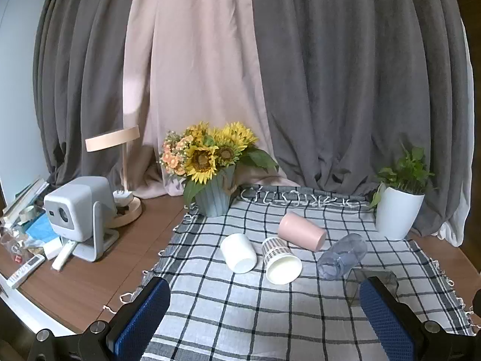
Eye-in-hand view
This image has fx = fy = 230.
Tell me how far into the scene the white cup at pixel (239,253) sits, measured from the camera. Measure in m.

about 0.450 m

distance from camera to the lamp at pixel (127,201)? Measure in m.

about 0.664 m

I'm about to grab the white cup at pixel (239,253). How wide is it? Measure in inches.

about 2.4 in

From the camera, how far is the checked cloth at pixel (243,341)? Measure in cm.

about 32.8 cm

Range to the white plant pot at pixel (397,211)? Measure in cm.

about 55.2 cm

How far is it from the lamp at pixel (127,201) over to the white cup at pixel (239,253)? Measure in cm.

about 47.3 cm

